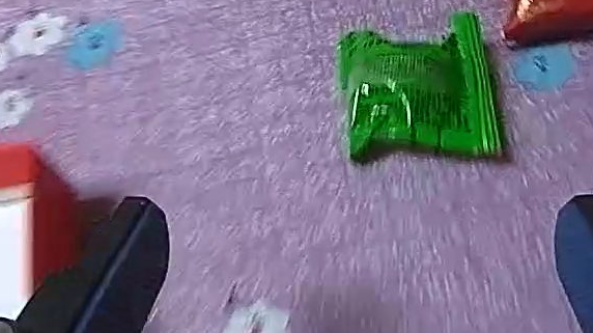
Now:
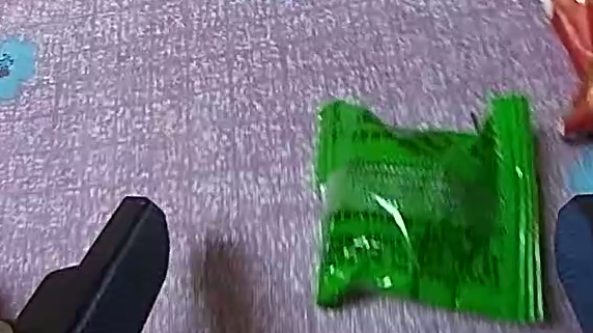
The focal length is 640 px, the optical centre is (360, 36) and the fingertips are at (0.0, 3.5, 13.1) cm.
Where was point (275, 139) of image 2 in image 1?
[309, 64]
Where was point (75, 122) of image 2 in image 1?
[161, 71]
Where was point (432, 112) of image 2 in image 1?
[415, 36]
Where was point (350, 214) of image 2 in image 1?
[366, 90]
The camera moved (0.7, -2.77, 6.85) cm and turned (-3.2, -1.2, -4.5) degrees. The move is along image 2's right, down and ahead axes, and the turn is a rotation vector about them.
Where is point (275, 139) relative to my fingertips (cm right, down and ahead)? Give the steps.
Match in image 1: (309, 64)
Lens distortion: small
Corrected for the turn = (309, 64) rotated by (3.2, 1.2, 4.5) degrees = (322, 25)
Shift in y = 25 − 139 = -114 px
Pixels from centre = 25 − 36 = -11 px
Depth = (focal length × move down − pixels from centre × move ahead) ÷ shift = (640 × (-2.77) − (-11) × 6.85) ÷ (-114) = (-1772.8 − (-75.35)) ÷ (-114) = -1697.45 ÷ (-114) = 14.9 cm
Right of the camera = (x − centre x) × depth ÷ focal length = (275 − 360) × 14.9 ÷ 640 = -2.0 cm
Down from the camera = (y − centre y) × depth ÷ focal length = (139 − 36) × 14.9 ÷ 640 = 2.4 cm
From the fingertips = (right, down, depth) − fingertips = (-2.0, 2.4, 14.9) − (0.0, 3.5, 13.1) = (-2.0, -1.1, 1.8) cm
Is that point where the fingertips would close? no
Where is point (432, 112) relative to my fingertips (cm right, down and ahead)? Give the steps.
Match in image 1: (415, 36)
Lens distortion: small
Corrected for the turn = (415, 36) rotated by (3.2, 1.2, 4.5) degrees = (430, 5)
Shift in y = 5 − 112 = -107 px
Pixels from centre = 5 − 36 = -31 px
Depth = (focal length × move down − pixels from centre × move ahead) ÷ shift = (640 × (-2.77) − (-31) × 6.85) ÷ (-107) = (-1772.8 − (-212.35)) ÷ (-107) = -1560.45 ÷ (-107) = 14.6 cm
Right of the camera = (x − centre x) × depth ÷ focal length = (432 − 360) × 14.6 ÷ 640 = 1.6 cm
Down from the camera = (y − centre y) × depth ÷ focal length = (112 − 36) × 14.6 ÷ 640 = 1.7 cm
From the fingertips = (right, down, depth) − fingertips = (1.6, 1.7, 14.6) − (0.0, 3.5, 13.1) = (1.6, -1.8, 1.5) cm
Is that point where the fingertips would close? no
